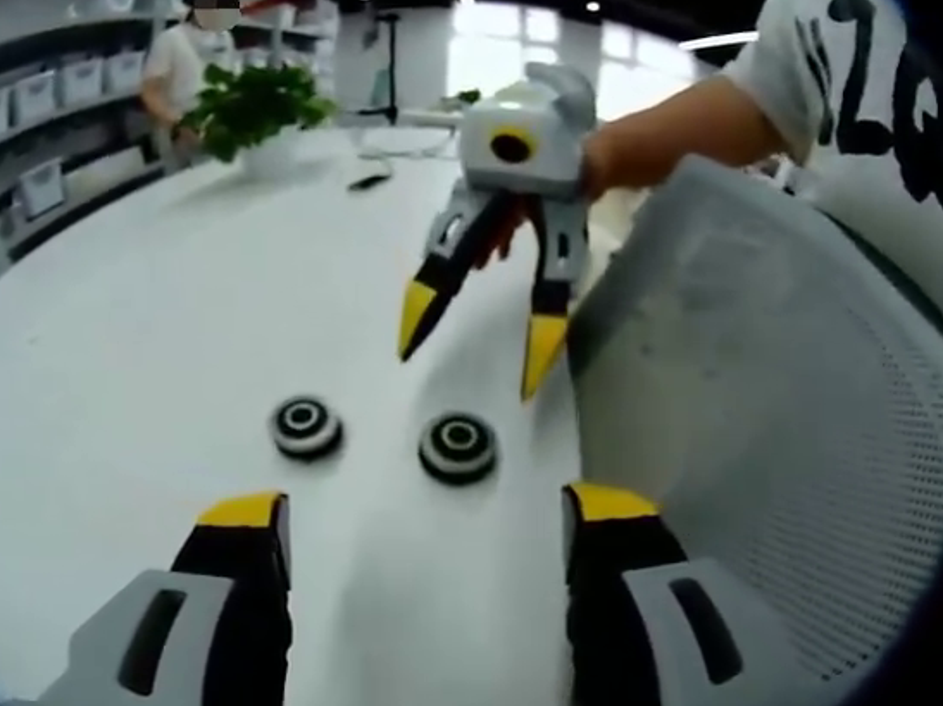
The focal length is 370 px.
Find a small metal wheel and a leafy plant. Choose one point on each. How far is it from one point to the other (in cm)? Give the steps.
Small metal wheel: pixel (455, 443), depth ~ 19.1 cm
Leafy plant: pixel (245, 107), depth ~ 61.8 cm
Offset in the image plane ~ 66.3 cm
Depth offset = 61.8 - 19.1 = 42.7 cm
Distance = sqrt(offset in the image plane**2 + depth offset**2) = sqrt(66.3**2 + 42.7**2) = 78.9 cm
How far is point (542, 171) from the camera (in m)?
0.194
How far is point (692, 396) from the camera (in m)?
0.189
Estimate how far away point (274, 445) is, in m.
0.204
